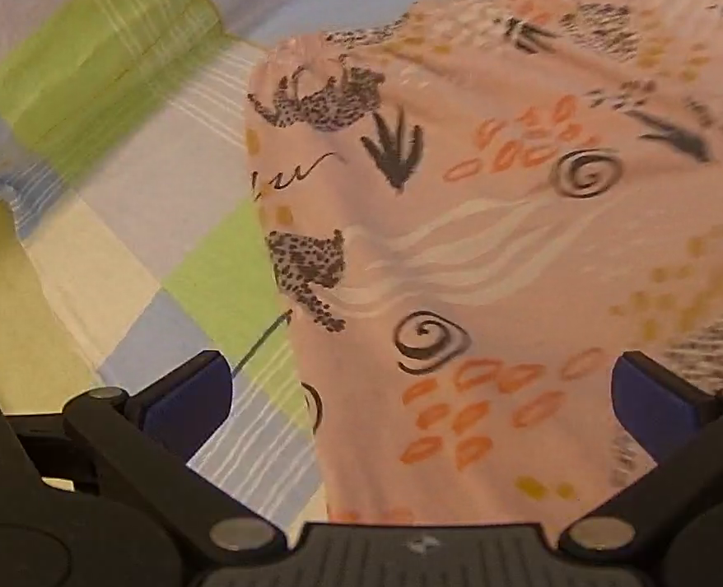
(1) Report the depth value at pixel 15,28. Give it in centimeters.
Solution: 32.7
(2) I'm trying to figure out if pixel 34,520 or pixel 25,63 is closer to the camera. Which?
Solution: pixel 34,520
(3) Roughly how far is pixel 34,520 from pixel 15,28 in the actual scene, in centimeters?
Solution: 38.0
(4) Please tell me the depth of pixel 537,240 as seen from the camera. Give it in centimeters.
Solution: 28.6
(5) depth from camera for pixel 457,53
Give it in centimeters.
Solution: 35.2
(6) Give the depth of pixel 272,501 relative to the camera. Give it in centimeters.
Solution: 26.9
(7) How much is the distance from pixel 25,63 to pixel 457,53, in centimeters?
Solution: 28.8
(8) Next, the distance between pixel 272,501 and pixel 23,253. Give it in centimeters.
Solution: 26.7
